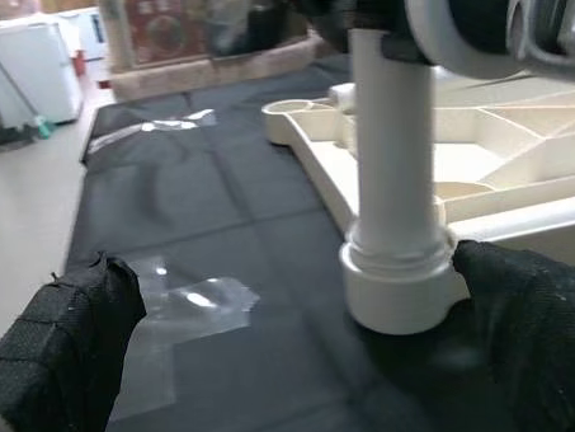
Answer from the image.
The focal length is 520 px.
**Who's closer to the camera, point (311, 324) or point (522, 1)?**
point (522, 1)

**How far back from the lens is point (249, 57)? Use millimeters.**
1207 millimeters

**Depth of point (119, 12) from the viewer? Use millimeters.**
1144 millimeters

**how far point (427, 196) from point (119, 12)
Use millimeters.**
1094 millimeters

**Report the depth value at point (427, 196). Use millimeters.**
249 millimeters

